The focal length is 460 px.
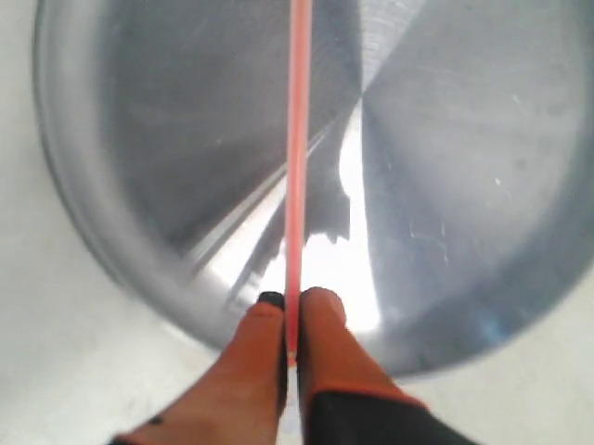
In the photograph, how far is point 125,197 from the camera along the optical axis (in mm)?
199

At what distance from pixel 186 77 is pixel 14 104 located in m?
0.072

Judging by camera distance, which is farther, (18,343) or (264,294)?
(18,343)

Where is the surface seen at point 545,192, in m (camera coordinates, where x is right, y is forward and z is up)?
(0.119, 0.221, 0.005)

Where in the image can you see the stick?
(299, 139)

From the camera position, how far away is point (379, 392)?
7.3 centimetres

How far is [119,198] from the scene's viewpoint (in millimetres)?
199

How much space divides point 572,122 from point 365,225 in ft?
0.361

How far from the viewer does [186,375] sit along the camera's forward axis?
213 millimetres

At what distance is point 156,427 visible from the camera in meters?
0.061

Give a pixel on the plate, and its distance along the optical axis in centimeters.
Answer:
(464, 185), 21.7 centimeters

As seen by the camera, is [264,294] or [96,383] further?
[96,383]

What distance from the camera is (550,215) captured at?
0.220 m

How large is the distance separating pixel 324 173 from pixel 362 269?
0.049 metres

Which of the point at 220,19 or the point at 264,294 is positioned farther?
the point at 220,19

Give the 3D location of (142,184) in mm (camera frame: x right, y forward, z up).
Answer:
(-67, 200, 9)

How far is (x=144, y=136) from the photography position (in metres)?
0.199

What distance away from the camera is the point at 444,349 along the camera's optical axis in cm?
21.7

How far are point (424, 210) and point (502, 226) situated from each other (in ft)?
0.129
